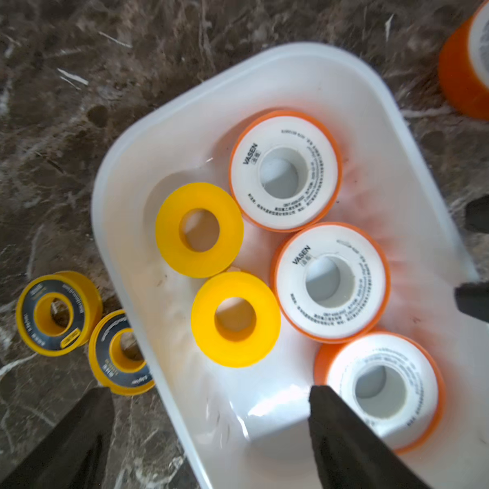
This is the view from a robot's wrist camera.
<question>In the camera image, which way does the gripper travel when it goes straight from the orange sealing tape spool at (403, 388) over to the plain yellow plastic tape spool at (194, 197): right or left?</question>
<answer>Left</answer>
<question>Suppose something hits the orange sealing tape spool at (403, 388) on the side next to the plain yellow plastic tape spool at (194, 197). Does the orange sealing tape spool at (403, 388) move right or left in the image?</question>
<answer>Right</answer>
